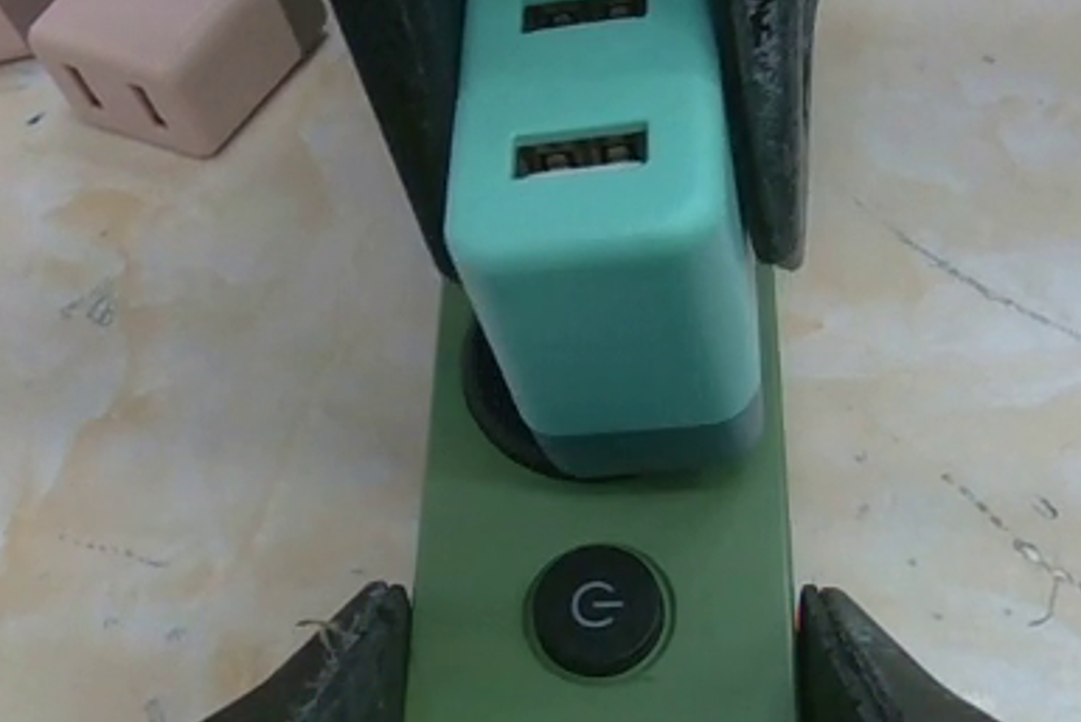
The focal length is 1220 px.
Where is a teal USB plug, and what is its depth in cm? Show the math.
Pixel: (599, 251)
Edge pixels: (446, 235), (734, 187)
Apparent size = sqrt((734 - 446)^2 + (235 - 187)^2) = 292 px
True size: about 2.6 cm
Distance = focal length * true size / apparent size = 1220 * 2.6 / 292 = 10.9 cm
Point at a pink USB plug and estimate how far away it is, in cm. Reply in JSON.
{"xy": [178, 29], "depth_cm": 23.1}
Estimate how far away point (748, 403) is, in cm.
12.9
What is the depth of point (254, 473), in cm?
20.5
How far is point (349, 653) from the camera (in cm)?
11.9
